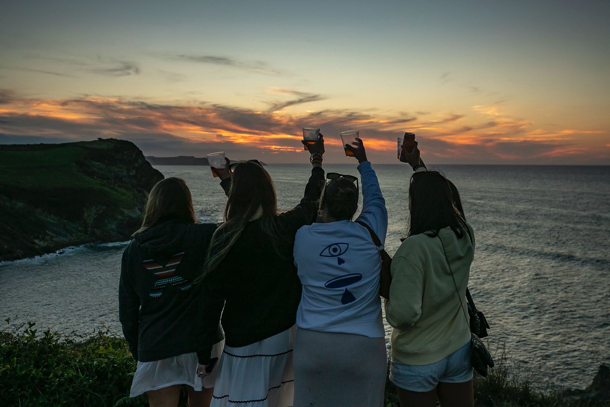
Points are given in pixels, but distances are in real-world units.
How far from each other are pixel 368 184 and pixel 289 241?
0.79 m

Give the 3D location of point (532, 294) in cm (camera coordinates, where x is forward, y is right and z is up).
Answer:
(1948, 1167, -466)

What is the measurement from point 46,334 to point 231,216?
148 inches

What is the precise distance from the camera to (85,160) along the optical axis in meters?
31.3

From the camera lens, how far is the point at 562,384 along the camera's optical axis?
36.8 feet

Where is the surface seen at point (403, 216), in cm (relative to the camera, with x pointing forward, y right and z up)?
(4450, 1159, -157)

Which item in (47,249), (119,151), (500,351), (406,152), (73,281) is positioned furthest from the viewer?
(119,151)

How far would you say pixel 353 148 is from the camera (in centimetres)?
341

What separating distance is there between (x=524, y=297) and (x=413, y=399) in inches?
776

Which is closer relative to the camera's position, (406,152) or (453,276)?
(453,276)

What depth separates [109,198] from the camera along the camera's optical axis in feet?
88.3

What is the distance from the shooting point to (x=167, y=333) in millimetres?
2863

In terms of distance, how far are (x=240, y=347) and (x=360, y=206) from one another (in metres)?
51.0

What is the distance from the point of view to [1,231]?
19.6 m

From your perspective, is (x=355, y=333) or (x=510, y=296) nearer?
(x=355, y=333)

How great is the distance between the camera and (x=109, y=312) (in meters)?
13.5

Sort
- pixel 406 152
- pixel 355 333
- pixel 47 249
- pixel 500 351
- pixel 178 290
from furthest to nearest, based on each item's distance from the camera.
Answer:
pixel 47 249 > pixel 500 351 > pixel 406 152 > pixel 178 290 > pixel 355 333

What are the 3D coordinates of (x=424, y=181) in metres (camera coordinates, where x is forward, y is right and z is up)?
(2.70, 0.85, 0.15)

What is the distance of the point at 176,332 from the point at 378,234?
169cm

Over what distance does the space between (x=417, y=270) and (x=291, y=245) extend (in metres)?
0.88

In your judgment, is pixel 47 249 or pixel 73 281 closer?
pixel 73 281

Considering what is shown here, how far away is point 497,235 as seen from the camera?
117 ft

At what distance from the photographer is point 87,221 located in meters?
24.5
